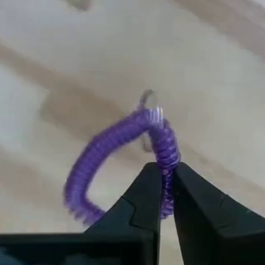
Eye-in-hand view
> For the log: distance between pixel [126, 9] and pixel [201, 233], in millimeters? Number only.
100
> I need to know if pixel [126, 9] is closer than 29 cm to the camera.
yes
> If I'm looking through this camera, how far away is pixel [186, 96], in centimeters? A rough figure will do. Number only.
13
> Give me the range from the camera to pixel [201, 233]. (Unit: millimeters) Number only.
71
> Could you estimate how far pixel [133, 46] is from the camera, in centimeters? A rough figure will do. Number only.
13
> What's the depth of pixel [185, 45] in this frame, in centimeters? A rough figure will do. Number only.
12
